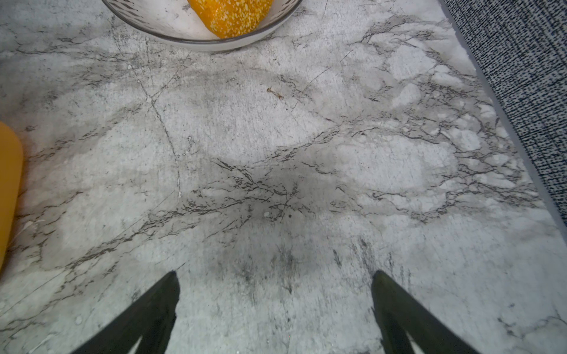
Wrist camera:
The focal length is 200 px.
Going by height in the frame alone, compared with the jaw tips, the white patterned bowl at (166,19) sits higher.
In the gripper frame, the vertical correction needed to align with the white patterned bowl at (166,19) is 129 millimetres up.
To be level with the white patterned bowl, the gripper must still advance 189 millimetres.
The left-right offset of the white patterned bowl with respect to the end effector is 117 millimetres left.
